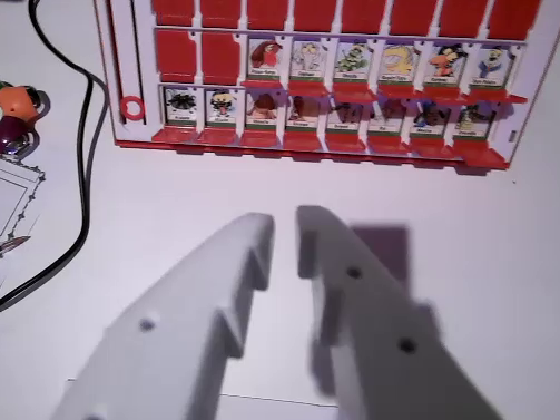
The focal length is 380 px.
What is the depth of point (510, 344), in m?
0.27
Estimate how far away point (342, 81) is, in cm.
28.0
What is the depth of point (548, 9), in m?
0.24
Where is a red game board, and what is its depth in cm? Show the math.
Position in the image: (105, 33)
Edge pixels: (101, 46), (554, 46)
Size in pixels = 554 − 101 = 453 px
Real size ≈ 30.6 cm
Distance = focal length × real size / size in pixels = 380 × 30.6 / 453 = 25.7 cm
